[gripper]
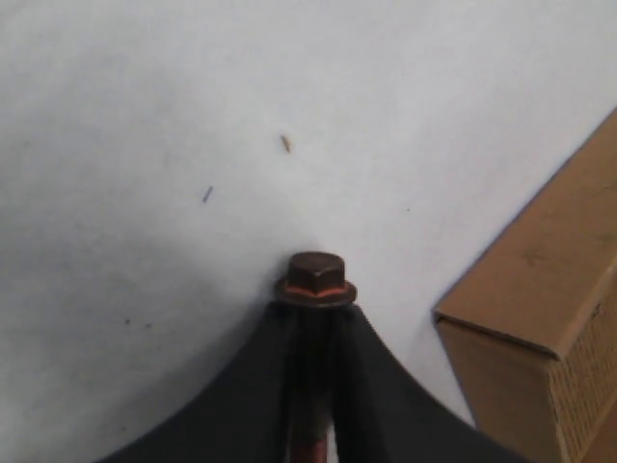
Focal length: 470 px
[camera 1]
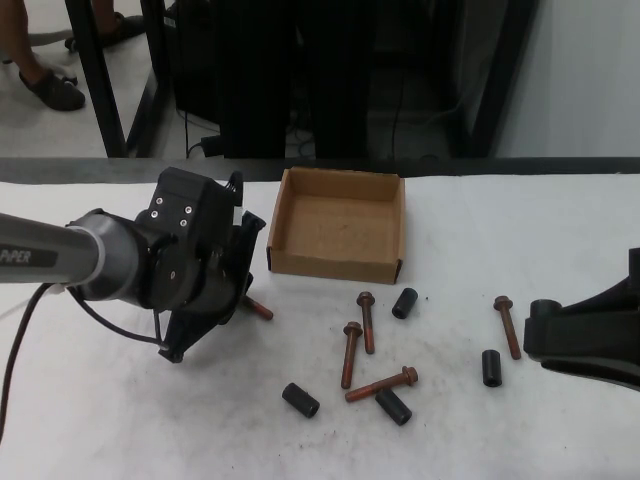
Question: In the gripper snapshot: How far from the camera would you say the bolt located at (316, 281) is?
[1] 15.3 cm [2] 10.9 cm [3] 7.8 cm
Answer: 2

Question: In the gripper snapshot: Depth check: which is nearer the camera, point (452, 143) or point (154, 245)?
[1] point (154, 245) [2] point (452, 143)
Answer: 1

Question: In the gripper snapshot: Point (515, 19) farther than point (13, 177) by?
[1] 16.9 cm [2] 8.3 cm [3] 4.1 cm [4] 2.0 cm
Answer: 2

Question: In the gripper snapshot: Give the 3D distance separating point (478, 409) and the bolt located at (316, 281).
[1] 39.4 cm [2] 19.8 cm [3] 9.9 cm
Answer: 3

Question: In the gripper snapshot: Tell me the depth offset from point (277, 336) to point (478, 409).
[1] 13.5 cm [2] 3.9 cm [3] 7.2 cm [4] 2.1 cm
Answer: 3

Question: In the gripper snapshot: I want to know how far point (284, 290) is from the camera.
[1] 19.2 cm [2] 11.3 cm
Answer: 2

